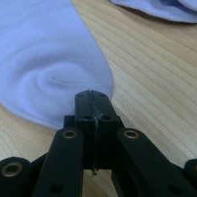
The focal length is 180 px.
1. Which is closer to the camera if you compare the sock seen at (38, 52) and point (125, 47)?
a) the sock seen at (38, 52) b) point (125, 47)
a) the sock seen at (38, 52)
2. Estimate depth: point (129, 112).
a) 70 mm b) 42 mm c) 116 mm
c) 116 mm
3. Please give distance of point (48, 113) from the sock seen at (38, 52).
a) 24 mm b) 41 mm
b) 41 mm
